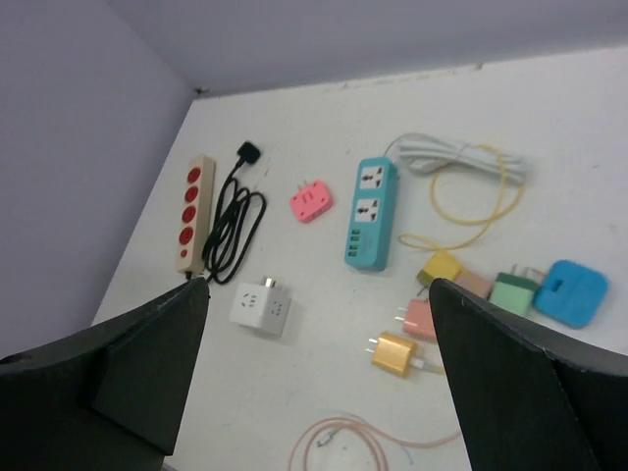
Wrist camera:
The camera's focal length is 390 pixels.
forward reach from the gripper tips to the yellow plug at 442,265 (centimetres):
19.8
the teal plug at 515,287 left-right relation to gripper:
right
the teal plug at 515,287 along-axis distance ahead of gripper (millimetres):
151
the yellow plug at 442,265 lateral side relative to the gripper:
right
